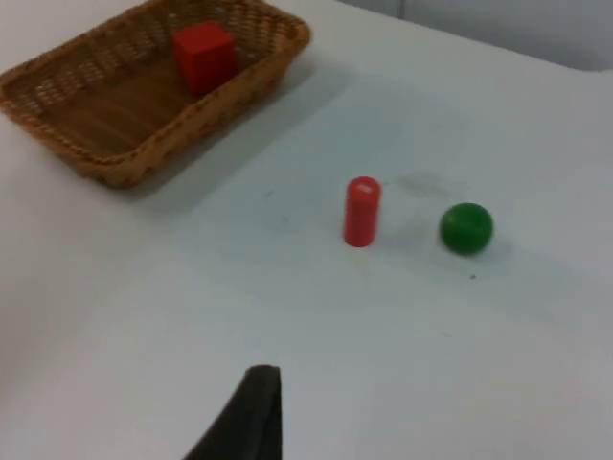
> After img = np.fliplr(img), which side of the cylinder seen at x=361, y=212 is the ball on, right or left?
left
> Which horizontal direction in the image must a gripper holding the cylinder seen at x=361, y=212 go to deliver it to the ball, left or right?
right
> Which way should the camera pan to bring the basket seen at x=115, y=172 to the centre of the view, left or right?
left
